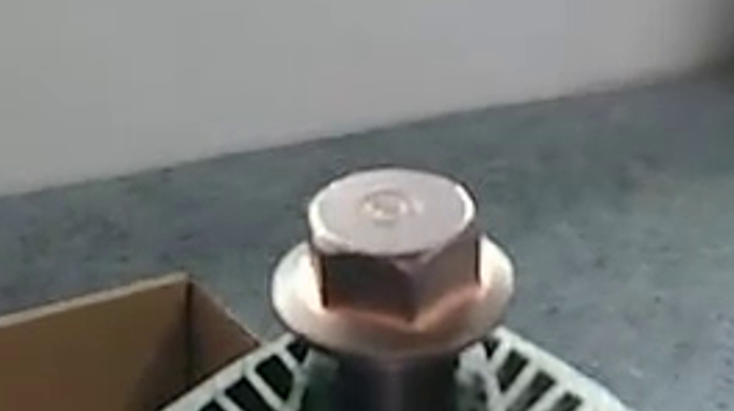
The physical width of the bolt at x=390, y=231 comes out to 16 mm.
The range from the camera to the bolt at x=390, y=231 is 114 mm.
